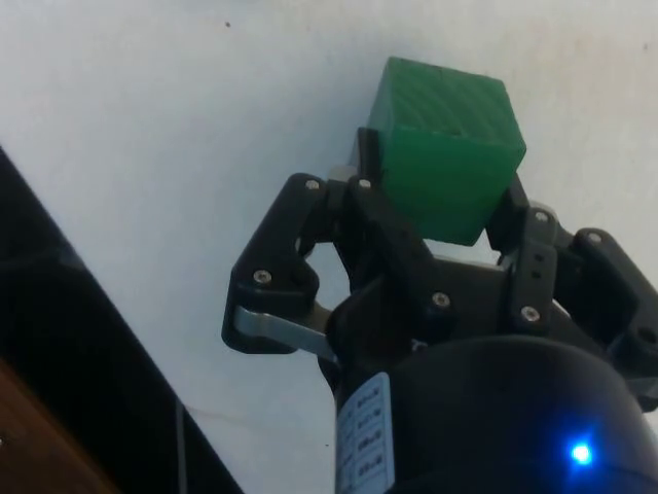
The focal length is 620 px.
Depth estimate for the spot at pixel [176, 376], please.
55.6 cm
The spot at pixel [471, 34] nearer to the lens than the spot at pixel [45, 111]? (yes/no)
yes
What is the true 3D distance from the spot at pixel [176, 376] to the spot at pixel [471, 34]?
38.3 cm
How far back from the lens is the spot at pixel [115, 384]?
66.0 cm
